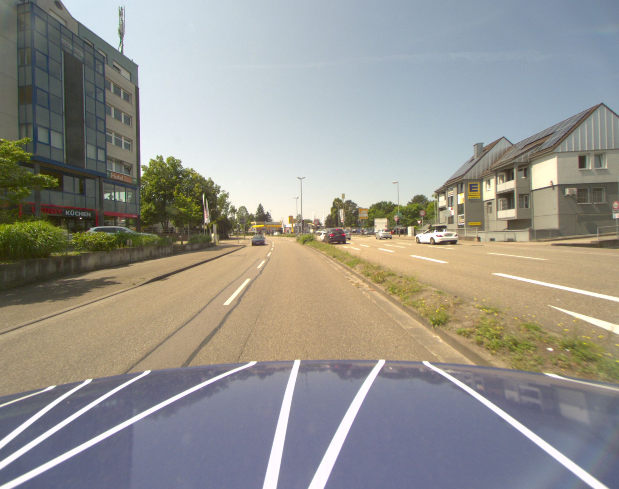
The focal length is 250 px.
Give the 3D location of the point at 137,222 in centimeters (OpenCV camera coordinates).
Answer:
(-2185, -284, 3051)

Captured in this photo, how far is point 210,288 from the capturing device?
7.85 meters

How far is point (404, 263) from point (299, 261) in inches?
215

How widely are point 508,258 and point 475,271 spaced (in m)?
4.19

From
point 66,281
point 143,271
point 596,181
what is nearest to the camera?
point 66,281

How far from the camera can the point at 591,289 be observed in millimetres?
5979

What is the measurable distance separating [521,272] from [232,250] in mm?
21500

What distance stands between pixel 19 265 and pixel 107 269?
4053mm

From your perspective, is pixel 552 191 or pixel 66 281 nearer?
pixel 66 281

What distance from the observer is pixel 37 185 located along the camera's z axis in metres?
7.55

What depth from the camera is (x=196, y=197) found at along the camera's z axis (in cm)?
6210

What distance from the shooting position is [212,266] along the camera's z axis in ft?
42.7

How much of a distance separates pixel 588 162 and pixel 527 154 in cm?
442

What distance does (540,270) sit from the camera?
8.48m

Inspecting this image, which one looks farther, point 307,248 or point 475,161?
point 475,161

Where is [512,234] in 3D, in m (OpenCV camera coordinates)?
(20.61, -1.06, 26.62)

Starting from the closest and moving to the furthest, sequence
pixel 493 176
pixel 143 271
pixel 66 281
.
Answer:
pixel 66 281
pixel 143 271
pixel 493 176

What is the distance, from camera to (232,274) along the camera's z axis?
33.7 ft

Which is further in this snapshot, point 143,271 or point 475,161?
point 475,161

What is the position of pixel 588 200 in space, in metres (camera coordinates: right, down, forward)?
(25.58, -4.08, 24.20)

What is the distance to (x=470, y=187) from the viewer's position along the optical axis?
34674 mm

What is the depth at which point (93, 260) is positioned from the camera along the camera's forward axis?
1122cm

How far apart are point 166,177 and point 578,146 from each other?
70433 millimetres
